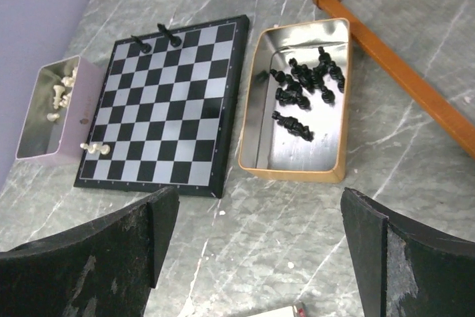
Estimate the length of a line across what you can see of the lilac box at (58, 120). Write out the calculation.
True size ≈ 21.0 cm
Endpoints: (46, 165), (76, 55)
Apparent size = √((76 - 46)² + (165 - 55)²) = 114 px
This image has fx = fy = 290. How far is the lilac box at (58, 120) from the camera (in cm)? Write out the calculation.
Depth = focal length · true size / apparent size = 290 · 21.0 / 114 = 53.4 cm
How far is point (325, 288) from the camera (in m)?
0.31
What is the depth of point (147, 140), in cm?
44.6
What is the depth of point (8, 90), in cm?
57.7
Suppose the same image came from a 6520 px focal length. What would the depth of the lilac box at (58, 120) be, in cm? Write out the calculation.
Depth = focal length · true size / apparent size = 6520 · 21.0 / 114 = 1201.1 cm
